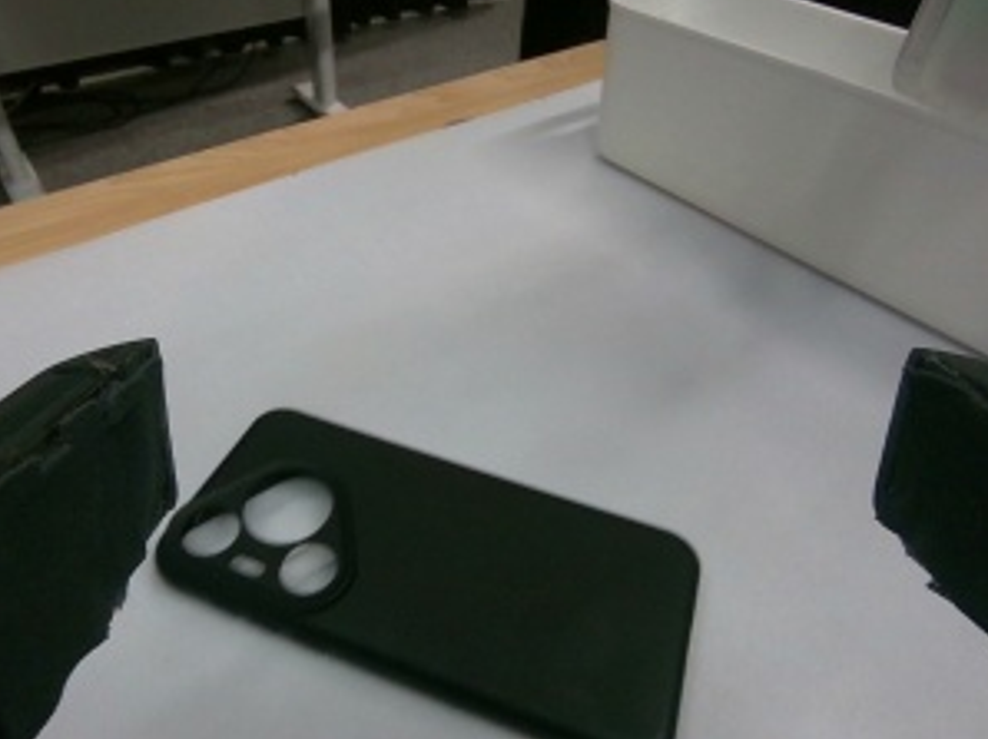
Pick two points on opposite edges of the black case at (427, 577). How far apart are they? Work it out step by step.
Real size ≈ 16.0 cm
Endpoints: (193, 502), (685, 661)
Apparent size = sqrt((685 - 193)^2 + (661 - 502)^2) = 517 px
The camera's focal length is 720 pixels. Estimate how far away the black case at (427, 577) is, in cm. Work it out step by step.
Distance = focal length * real size / apparent size = 720 * 16.0 / 517 = 22.3 cm
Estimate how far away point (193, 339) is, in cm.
31.2
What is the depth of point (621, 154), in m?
0.429
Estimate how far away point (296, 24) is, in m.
2.155
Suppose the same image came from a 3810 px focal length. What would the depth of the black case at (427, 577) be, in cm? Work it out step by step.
Distance = focal length * real size / apparent size = 3810 * 16.0 / 517 = 117.9 cm
